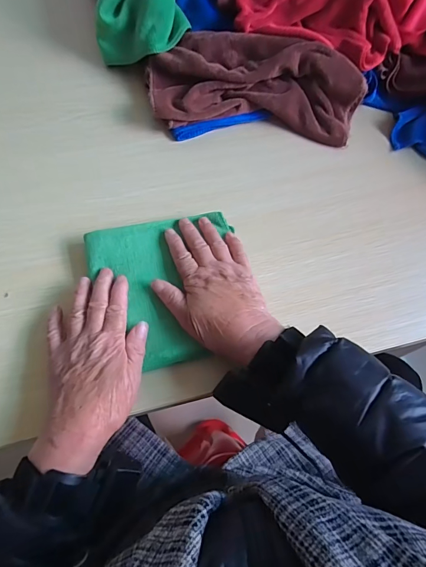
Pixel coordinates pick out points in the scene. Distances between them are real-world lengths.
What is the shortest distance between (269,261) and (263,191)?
0.343ft

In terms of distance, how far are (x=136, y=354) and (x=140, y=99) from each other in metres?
0.396

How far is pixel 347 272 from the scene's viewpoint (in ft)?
1.395

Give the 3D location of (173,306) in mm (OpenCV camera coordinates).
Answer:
(-40, 23, 356)

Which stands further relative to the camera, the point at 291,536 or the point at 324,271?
the point at 324,271

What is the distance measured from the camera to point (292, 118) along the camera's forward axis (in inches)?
20.24

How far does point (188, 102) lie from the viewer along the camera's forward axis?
19.29 inches

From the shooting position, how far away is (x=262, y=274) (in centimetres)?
42.3

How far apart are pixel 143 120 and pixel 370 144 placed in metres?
0.330

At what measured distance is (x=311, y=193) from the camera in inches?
18.75

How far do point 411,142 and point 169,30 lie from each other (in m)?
0.387

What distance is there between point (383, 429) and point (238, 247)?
22.5 cm

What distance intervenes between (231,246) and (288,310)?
0.314 ft

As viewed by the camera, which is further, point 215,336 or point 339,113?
point 339,113

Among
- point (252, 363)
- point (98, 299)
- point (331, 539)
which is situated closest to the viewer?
point (331, 539)

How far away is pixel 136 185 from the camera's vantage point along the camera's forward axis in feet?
1.541

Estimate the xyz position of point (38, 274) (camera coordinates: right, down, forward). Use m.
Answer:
(-0.197, -0.010, 0.404)

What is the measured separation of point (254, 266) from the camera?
429mm

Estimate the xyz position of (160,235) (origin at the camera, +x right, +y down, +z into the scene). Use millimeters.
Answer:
(-60, -55, 408)

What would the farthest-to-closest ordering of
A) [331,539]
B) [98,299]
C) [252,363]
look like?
1. [98,299]
2. [252,363]
3. [331,539]

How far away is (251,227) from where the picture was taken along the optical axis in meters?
0.452

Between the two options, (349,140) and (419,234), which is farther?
(349,140)

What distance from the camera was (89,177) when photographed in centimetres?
47.2
